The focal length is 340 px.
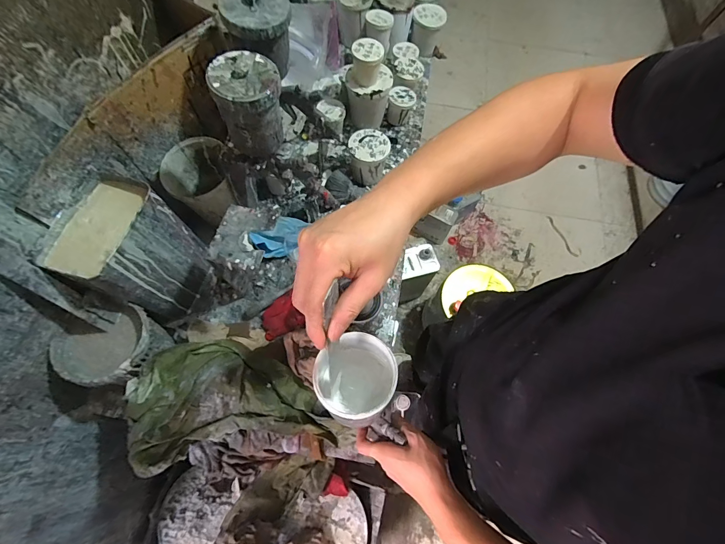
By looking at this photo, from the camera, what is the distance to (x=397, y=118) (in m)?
0.877

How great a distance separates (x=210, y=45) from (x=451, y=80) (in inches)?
55.71

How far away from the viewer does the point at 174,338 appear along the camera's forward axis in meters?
0.668

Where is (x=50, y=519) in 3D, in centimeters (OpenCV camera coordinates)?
(-52.4, 41.6, 57.7)

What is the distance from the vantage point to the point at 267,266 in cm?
74.4

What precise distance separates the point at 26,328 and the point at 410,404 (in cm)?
85.3

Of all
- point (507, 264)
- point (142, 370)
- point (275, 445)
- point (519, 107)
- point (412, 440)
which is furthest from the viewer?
point (507, 264)

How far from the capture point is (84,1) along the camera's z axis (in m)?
0.493

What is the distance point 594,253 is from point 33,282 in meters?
1.761

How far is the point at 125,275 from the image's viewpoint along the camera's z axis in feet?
1.691

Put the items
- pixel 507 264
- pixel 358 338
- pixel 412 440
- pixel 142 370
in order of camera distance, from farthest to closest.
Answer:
pixel 507 264
pixel 142 370
pixel 412 440
pixel 358 338

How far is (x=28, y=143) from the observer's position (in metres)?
0.451

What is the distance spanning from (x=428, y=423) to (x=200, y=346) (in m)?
0.425

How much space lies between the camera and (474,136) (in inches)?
12.35

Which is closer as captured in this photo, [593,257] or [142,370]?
[142,370]

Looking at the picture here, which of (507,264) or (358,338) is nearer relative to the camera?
(358,338)

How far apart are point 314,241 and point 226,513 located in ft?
2.988

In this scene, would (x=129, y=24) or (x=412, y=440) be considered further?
(x=129, y=24)

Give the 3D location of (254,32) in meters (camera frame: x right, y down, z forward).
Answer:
(-0.159, -0.353, 0.506)

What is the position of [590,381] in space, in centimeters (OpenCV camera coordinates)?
(16.6, 8.0, 25.1)

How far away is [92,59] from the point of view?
0.521 meters

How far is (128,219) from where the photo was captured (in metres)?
0.514

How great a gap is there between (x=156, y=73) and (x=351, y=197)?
0.404 metres
